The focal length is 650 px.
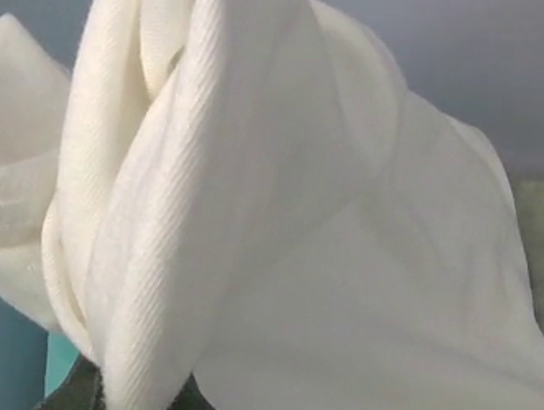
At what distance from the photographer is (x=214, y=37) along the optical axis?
0.09 m

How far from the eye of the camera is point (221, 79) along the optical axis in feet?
0.29

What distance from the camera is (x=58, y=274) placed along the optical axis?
0.371 feet

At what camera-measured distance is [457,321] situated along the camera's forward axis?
0.718 feet

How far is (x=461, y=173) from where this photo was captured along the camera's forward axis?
246mm

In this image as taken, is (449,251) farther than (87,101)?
Yes

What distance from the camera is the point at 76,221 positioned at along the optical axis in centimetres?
10.6

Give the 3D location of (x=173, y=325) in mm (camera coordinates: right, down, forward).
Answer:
(-14, 17, 90)

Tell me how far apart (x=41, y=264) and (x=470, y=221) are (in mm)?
170

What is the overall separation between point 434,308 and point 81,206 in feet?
0.45

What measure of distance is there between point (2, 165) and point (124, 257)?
0.04 metres

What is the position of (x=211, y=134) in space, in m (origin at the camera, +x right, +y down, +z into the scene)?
(-0.008, -0.010, 0.088)

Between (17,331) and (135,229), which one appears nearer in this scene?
(135,229)

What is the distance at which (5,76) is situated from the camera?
12.7 cm

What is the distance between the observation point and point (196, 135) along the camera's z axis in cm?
8.7

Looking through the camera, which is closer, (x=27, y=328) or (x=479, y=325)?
(x=479, y=325)

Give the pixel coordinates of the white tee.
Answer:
(304,272)

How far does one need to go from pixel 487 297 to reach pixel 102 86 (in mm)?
177
